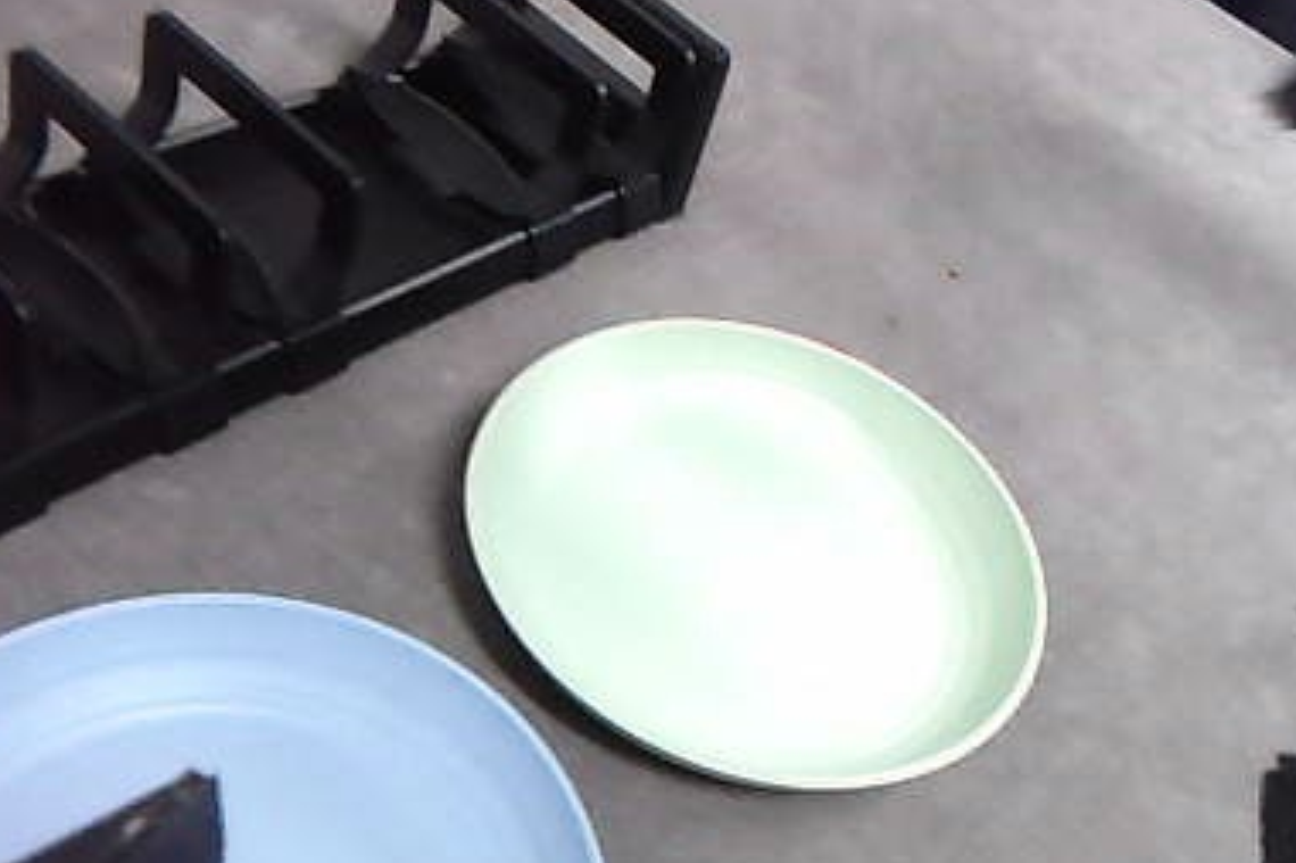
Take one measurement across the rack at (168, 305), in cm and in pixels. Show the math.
Physical size ≈ 12.8 cm
Edges: (37, 52), (216, 424)
Apparent size = sqrt((216 - 37)^2 + (424 - 52)^2) = 413 px
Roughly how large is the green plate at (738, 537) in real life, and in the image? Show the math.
Physical size ≈ 20.3 cm
Edges: (484, 419), (1024, 689)
Apparent size = sqrt((1024 - 484)^2 + (689 - 419)^2) = 604 px
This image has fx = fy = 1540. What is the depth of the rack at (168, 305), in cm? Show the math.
Depth = focal length * physical size / apparent size = 1540 * 12.8 / 413 = 47.7 cm
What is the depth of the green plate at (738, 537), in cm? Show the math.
Depth = focal length * physical size / apparent size = 1540 * 20.3 / 604 = 51.8 cm
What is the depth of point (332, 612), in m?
0.44
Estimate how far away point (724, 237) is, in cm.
65.3
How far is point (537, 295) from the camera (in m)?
0.60
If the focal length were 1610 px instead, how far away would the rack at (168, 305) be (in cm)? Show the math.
Depth = focal length * physical size / apparent size = 1610 * 12.8 / 413 = 49.9 cm
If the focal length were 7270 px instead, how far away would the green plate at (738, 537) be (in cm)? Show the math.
Depth = focal length * physical size / apparent size = 7270 * 20.3 / 604 = 244.3 cm
